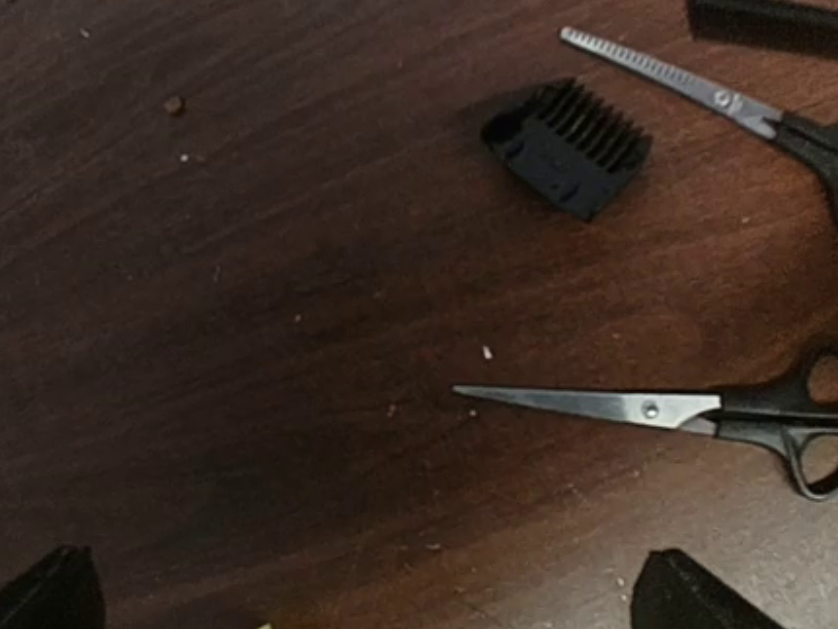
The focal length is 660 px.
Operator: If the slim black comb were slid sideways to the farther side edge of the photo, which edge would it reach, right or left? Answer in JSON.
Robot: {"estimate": "left"}
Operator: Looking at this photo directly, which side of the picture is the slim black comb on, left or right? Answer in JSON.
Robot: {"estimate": "right"}
